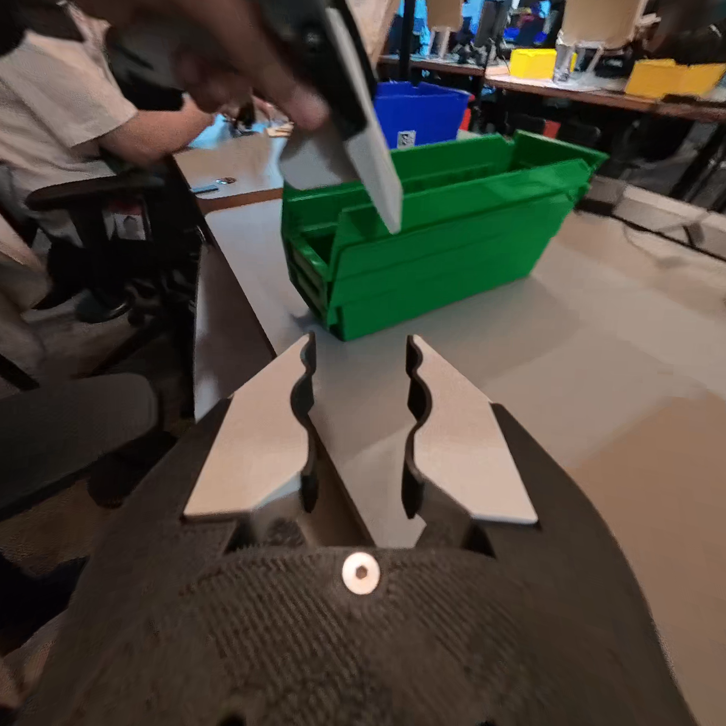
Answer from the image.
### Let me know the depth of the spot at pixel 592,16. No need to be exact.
54 inches.

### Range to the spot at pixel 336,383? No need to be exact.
10 inches.

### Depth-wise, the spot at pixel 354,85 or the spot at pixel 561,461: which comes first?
The spot at pixel 354,85.

